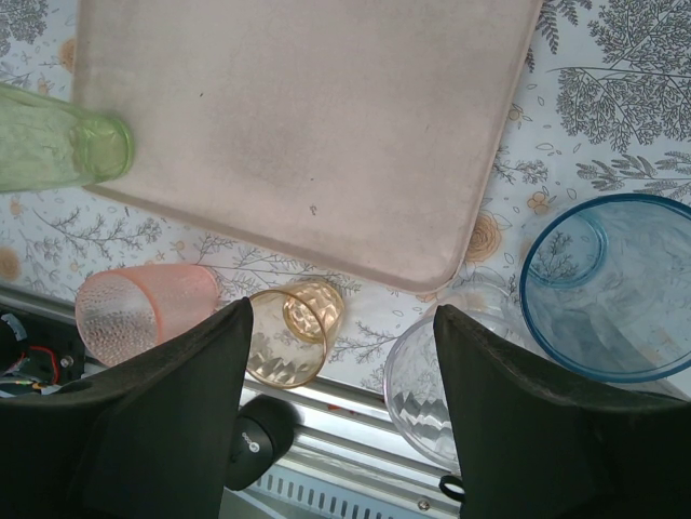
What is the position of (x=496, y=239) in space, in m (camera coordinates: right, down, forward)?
(0.113, -0.014, 0.322)

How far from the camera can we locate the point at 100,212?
0.421m

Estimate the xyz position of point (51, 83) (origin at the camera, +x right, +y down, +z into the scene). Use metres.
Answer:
(-0.290, -0.170, 0.412)

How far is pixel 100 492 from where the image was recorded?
0.210 ft

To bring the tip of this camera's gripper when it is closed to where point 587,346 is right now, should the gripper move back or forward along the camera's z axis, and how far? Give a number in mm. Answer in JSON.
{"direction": "forward", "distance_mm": 71}

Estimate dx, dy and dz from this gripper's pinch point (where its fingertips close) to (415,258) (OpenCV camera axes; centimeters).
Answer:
(5.5, -1.8, 19.0)

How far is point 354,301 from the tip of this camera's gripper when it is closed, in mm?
214

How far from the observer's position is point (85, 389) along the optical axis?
0.236ft

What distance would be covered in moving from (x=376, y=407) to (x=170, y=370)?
0.315 m

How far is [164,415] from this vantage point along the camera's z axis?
0.259 feet

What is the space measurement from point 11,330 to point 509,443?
1.787 ft

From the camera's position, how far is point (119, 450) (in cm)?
6.4

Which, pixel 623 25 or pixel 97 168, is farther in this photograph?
pixel 97 168

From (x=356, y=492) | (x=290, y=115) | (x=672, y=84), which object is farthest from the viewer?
(x=356, y=492)

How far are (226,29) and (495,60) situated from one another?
0.217m

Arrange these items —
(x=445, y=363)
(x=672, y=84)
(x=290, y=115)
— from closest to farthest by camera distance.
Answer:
(x=445, y=363) → (x=672, y=84) → (x=290, y=115)

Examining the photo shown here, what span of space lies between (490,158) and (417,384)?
181 millimetres

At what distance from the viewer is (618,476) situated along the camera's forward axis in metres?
0.054

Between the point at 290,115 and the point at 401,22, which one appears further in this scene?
the point at 290,115

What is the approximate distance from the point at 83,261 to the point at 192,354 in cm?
41.8

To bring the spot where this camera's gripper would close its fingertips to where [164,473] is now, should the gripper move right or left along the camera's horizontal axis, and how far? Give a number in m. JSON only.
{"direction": "left", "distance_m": 0.033}

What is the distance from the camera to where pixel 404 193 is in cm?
33.2

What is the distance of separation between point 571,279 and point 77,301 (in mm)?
371

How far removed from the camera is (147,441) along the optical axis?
0.072 meters

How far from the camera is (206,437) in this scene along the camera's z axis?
102 mm

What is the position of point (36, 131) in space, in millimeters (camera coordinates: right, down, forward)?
(-219, -89, 295)

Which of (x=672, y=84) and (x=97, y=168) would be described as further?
(x=97, y=168)
